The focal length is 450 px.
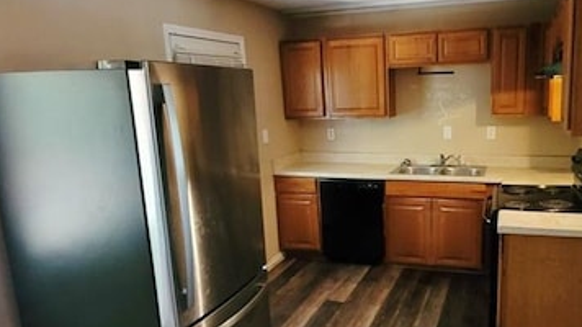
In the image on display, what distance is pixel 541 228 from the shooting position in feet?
6.80

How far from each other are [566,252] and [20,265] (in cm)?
250

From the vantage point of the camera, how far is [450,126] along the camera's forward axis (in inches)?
163

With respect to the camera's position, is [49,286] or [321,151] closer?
[49,286]

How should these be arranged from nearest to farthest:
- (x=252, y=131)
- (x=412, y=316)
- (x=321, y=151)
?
(x=252, y=131), (x=412, y=316), (x=321, y=151)

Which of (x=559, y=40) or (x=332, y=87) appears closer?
(x=559, y=40)

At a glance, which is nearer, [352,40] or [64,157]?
[64,157]

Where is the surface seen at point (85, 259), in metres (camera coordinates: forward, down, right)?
(1.98, 0.39, -0.80)

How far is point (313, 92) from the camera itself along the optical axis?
14.3ft

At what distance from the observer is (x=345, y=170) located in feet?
13.9

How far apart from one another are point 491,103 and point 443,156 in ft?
2.20

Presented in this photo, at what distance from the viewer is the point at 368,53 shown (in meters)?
4.07

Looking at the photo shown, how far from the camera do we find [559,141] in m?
3.68

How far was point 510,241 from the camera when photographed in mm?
2164

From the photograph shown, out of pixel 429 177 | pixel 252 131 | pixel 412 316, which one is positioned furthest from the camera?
pixel 429 177

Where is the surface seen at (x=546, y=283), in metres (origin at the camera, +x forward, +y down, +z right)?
(2.11, 0.62, 1.32)

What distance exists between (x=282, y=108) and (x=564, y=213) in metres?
2.84

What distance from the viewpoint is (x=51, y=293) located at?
2.09 m

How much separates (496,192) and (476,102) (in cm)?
121

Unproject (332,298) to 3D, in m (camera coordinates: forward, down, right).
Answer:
(3.48, 1.06, 0.34)

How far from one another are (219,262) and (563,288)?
1695 millimetres

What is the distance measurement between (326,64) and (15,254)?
114 inches

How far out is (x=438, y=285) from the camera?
139 inches
